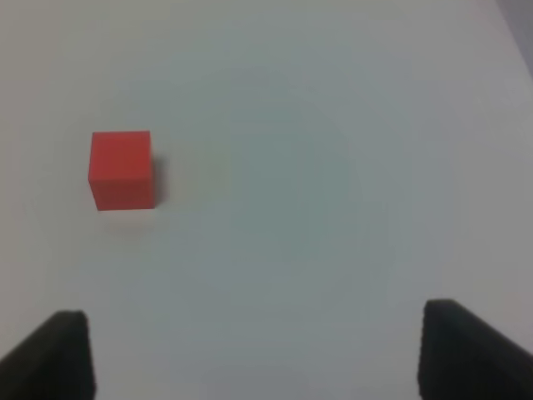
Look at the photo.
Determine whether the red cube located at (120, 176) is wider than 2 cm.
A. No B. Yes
B
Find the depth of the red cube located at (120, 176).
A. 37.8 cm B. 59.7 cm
A
